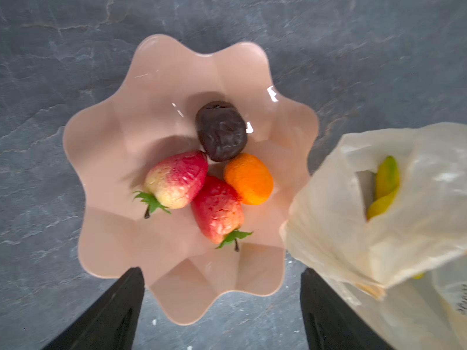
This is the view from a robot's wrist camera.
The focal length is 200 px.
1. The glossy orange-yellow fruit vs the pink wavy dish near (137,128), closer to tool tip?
The fingertips lie closer to one of the glossy orange-yellow fruit and the pink wavy dish: the glossy orange-yellow fruit.
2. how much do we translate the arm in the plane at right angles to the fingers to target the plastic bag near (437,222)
Along its own axes, the gripper should go toward the plastic bag near (437,222) by 4.8 inches to the right and 0.5 inches up.
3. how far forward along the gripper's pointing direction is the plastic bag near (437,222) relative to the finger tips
In the gripper's forward direction, the gap from the tips to the plastic bag near (437,222) measures 0.9 inches.
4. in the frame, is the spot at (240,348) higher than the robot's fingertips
No.
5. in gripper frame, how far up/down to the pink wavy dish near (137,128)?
The up/down offset of the pink wavy dish near (137,128) from the tool axis, in the gripper's frame, is 1.3 inches up.
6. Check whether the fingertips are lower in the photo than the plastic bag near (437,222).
Yes.
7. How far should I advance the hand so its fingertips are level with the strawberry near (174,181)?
Along the gripper's pointing direction, the strawberry near (174,181) lies ahead of the fingertips by 3.8 inches.
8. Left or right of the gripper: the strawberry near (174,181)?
To reach the strawberry near (174,181), the hand has to go left.
